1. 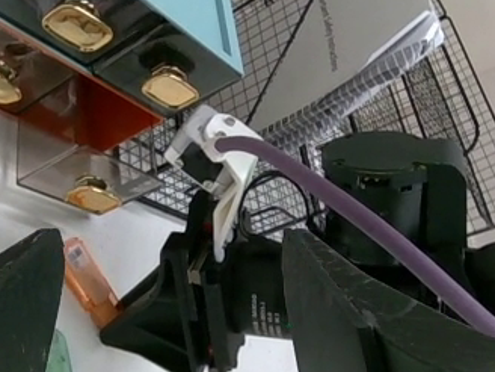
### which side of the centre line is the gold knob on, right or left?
Left.

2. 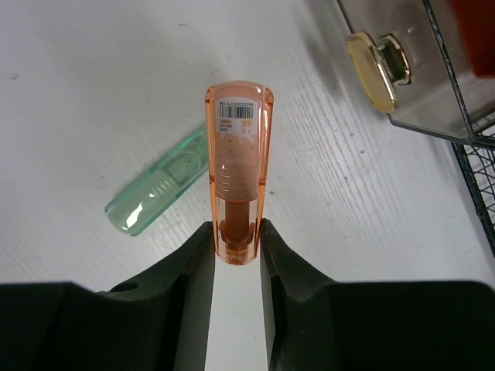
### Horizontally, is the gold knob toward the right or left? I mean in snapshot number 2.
Right.

